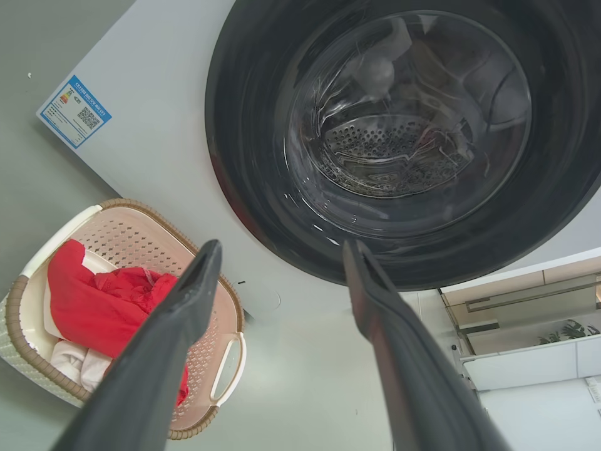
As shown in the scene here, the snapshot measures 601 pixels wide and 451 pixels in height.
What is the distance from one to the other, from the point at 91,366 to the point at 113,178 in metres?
0.27

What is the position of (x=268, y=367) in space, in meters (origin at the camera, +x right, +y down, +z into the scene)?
(-0.073, 0.326, 0.684)

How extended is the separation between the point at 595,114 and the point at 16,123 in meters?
0.75

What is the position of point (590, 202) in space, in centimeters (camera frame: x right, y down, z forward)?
(36.9, -2.9, 39.8)

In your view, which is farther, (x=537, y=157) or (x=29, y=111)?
(x=29, y=111)

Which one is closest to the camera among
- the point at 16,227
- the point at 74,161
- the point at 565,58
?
the point at 565,58

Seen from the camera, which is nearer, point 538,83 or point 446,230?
point 538,83

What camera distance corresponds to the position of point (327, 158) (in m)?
0.46

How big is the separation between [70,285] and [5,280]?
3.45 inches

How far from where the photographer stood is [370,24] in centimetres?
33.0

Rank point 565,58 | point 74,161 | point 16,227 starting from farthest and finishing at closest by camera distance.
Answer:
point 74,161 > point 16,227 > point 565,58

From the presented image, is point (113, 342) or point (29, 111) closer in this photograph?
point (113, 342)

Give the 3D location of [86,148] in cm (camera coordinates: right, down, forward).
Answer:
(-31.6, -11.4, 43.2)

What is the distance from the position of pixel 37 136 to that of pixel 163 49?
0.964ft

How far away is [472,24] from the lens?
308 millimetres

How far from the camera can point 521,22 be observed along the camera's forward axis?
29.1 centimetres

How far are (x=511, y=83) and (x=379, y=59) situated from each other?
14.2 centimetres

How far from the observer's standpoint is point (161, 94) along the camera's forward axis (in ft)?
1.25

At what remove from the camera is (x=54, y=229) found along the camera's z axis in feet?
1.44

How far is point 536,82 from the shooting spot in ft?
1.06

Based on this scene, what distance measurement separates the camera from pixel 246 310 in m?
0.61

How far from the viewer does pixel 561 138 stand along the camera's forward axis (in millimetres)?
342

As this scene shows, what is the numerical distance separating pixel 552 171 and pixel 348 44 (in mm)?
276
